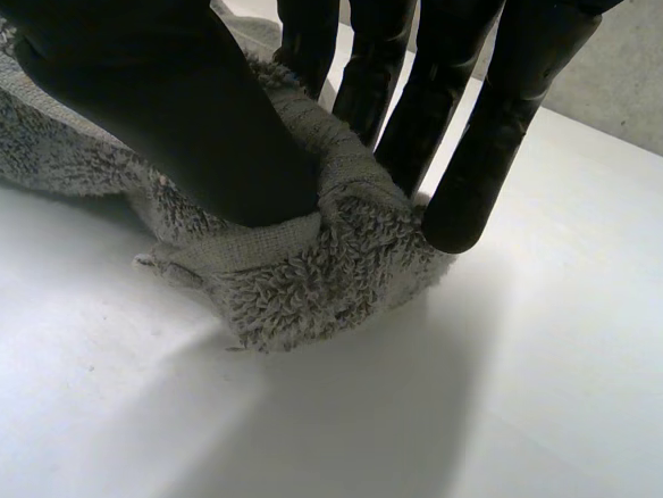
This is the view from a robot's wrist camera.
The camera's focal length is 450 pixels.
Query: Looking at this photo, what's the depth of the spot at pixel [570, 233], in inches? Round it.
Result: 14
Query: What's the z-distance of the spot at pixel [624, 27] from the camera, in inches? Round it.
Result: 21
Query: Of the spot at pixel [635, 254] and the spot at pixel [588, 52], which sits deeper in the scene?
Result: spot at pixel [588, 52]
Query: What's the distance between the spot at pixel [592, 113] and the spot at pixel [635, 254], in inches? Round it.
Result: 12
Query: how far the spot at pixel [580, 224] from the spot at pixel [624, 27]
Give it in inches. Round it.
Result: 13
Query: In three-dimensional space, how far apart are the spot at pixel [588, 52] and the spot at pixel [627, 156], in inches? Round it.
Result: 6
